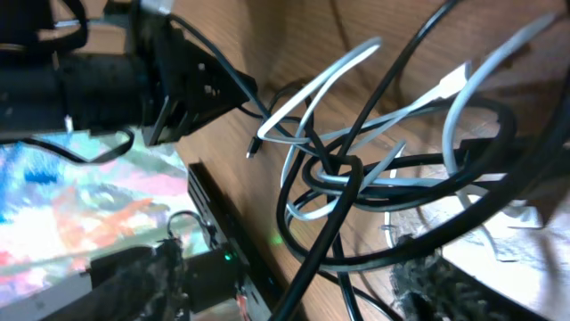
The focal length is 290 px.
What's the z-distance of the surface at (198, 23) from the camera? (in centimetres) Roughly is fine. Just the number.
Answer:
41
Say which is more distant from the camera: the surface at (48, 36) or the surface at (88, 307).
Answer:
surface at (48, 36)
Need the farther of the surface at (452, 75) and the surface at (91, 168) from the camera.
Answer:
surface at (91, 168)
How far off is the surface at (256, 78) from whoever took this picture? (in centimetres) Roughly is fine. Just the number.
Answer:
30
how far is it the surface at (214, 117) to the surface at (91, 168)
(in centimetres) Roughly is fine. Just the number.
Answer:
70
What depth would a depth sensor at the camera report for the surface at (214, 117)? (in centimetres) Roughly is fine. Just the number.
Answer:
25
